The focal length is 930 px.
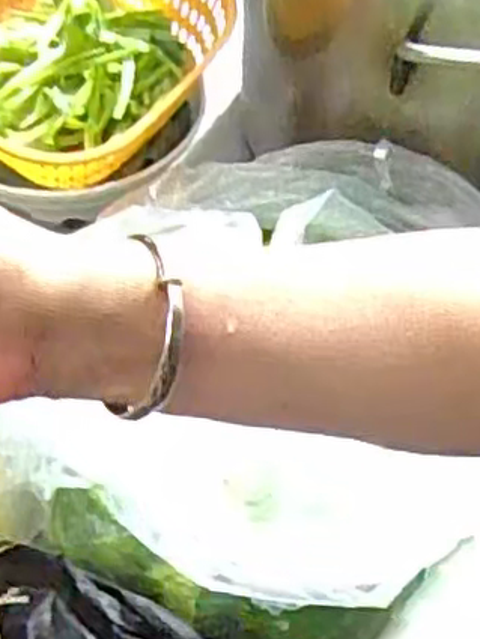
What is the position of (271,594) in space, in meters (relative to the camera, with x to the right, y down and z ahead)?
(0.013, 0.119, 0.412)

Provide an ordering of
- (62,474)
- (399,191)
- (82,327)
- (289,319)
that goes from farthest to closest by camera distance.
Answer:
1. (399,191)
2. (62,474)
3. (289,319)
4. (82,327)

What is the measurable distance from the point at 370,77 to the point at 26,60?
245mm

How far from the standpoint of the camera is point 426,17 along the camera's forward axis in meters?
0.535

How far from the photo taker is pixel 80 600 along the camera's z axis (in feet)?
1.422

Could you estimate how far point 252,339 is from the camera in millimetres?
315

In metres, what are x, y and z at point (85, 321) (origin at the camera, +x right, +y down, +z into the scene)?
(-0.048, 0.000, 0.287)

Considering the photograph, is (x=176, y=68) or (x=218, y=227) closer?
(x=218, y=227)

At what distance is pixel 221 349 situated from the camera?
31.3cm

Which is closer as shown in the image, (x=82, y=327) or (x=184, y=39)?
(x=82, y=327)

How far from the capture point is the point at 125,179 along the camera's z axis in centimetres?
64.0

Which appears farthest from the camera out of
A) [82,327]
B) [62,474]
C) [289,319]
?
[62,474]

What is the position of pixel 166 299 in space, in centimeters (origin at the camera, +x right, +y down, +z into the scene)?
(-2.3, -0.6, 29.5)

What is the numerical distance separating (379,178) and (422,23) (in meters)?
0.108

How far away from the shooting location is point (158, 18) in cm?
69.0

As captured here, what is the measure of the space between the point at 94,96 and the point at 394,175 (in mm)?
212

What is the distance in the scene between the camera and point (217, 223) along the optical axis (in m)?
0.473

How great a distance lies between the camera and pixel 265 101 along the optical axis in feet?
2.815

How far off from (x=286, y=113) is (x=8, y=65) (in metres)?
0.309

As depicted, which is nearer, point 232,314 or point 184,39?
point 232,314

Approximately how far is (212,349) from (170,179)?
0.965 ft

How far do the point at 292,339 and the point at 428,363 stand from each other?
0.055m

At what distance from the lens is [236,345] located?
1.030ft
